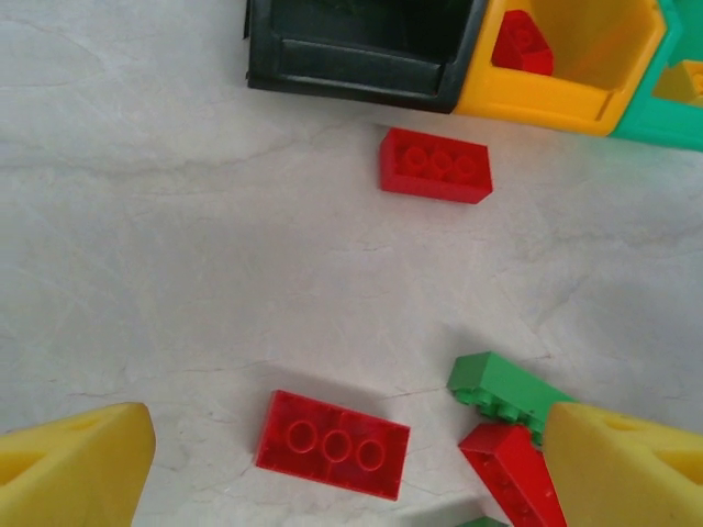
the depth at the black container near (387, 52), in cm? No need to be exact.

23 centimeters.

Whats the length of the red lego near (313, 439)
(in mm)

64 millimeters.

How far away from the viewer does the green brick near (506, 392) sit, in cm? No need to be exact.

21 centimeters.

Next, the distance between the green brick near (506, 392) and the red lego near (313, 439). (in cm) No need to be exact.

10 centimeters.

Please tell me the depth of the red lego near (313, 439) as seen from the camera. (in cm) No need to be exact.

18 centimeters.

